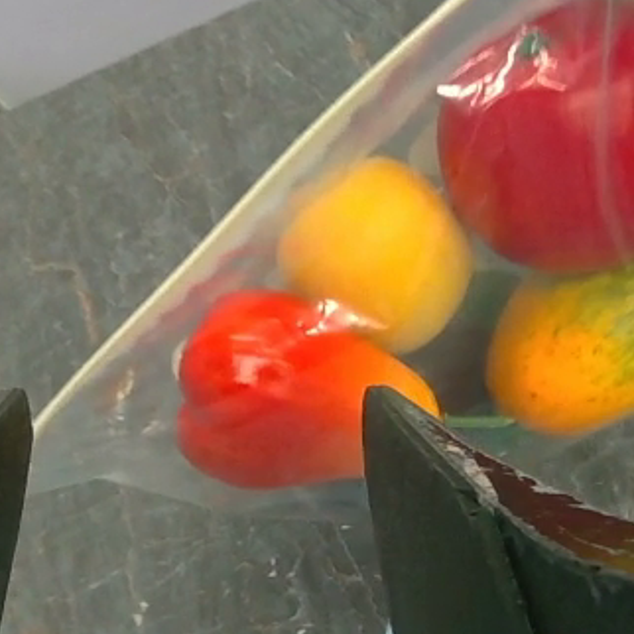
If the yellow fruit at (x=375, y=245) slid into the red fruit at (x=583, y=126), which way would the red fruit at (x=583, y=126) get knocked from the camera's view, right or left?
right
If this photo were flipped left to right, would the red fruit at (x=583, y=126) appear to the right or left of the yellow fruit at (x=375, y=245)?
left
Viewed upside down, would the red fruit at (x=583, y=126) look higher in the photo than the yellow fruit at (x=375, y=245)?
no
